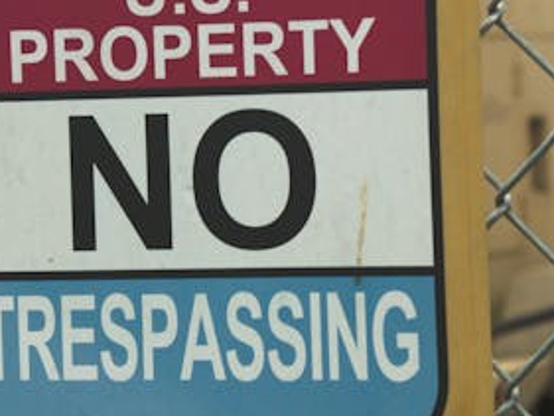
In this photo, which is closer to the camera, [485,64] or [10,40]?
[10,40]

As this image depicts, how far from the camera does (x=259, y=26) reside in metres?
1.89

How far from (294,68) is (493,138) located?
17.4 feet

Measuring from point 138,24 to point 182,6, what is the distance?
0.04m

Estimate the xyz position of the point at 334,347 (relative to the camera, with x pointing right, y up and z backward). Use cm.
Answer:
(5, -11, -189)

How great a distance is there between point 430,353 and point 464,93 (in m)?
0.21

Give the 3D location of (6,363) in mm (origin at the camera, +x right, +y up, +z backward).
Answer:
(-223, -128, -1978)

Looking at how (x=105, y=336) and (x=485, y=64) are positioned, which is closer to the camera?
(x=105, y=336)

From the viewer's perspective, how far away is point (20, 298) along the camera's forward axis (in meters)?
1.97

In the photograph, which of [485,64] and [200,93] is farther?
[485,64]

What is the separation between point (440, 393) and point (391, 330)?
6cm

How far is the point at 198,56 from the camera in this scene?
1.91 metres

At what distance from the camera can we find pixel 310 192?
1883 millimetres

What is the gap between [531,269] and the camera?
745cm

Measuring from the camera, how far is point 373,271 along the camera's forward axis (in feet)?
6.16

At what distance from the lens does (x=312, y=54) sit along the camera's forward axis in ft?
6.17

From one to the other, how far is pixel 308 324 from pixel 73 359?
0.20 m

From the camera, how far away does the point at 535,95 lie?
7.40 m

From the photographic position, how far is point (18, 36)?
1.96m

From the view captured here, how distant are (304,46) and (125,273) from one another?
236mm

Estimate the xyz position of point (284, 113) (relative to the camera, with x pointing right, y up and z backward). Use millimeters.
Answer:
(6, 75, -1889)
